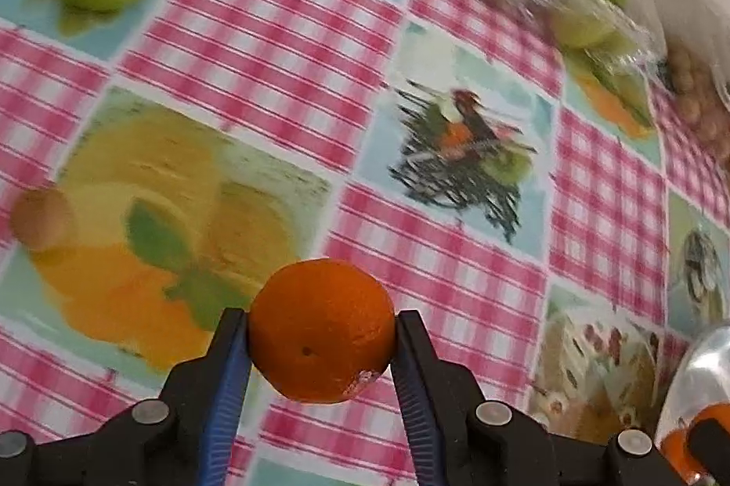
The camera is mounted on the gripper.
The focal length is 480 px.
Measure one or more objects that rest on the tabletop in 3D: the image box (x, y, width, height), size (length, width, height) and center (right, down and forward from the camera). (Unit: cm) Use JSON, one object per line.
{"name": "brown round nut", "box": [10, 185, 66, 67], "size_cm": [2.4, 2.2, 2.1], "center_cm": [-12.2, -0.5, 15.5]}

